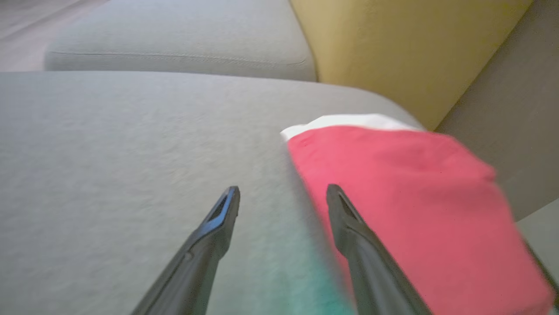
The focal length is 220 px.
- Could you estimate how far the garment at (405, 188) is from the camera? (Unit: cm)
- 13.6 cm
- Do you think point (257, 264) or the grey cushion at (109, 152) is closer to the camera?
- point (257, 264)
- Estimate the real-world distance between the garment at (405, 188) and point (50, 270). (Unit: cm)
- 21.1 cm
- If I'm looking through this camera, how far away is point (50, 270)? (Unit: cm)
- 11.0 cm
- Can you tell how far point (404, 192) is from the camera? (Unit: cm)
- 13.5 cm
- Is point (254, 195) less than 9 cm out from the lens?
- no
